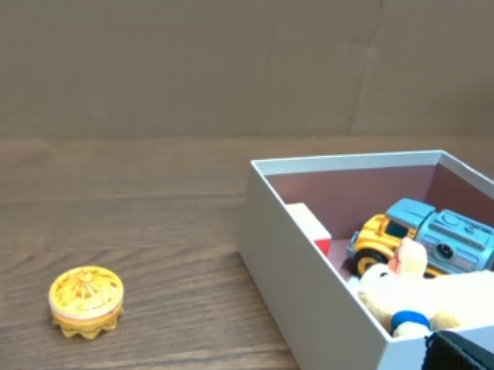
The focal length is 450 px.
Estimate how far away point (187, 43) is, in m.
0.567
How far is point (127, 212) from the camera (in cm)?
45.3
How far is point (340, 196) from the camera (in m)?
0.402
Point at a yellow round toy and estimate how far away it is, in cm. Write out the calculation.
Location: (85, 295)
Opposite edges: (49, 302), (121, 302)
Apparent size = 121 - 49 = 72 px
Actual size ≈ 4.9 cm
Distance from the camera = focal length * actual size / apparent size = 450 * 4.9 / 72 = 30.6 cm
